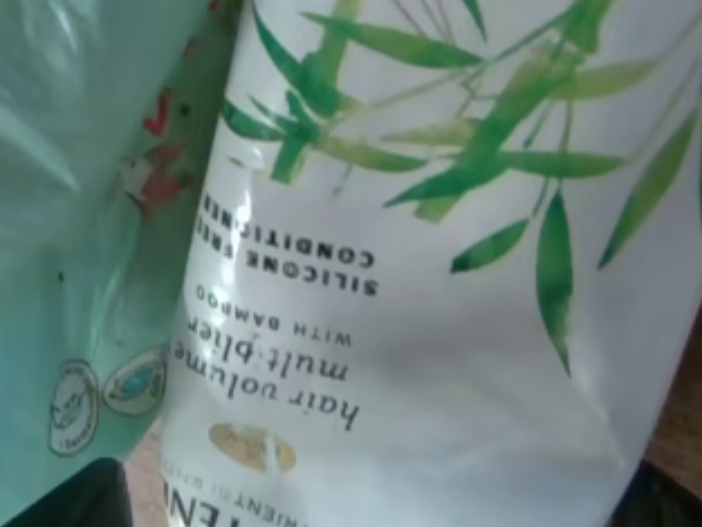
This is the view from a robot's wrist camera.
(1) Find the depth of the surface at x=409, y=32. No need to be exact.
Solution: I'd estimate 7 cm.
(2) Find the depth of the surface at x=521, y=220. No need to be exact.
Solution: I'd estimate 7 cm.
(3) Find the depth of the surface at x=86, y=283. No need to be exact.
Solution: I'd estimate 10 cm.
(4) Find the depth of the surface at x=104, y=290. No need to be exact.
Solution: I'd estimate 10 cm.
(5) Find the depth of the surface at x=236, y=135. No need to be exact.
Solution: I'd estimate 8 cm.
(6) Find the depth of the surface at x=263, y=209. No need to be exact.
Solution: I'd estimate 8 cm.
